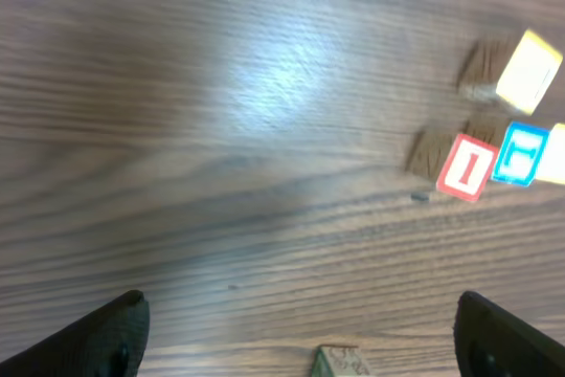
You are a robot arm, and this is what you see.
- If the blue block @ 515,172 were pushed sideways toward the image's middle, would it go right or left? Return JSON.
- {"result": "left"}
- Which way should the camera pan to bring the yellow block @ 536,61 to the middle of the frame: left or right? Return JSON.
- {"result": "right"}
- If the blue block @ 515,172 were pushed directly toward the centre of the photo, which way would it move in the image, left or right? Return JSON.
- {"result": "left"}
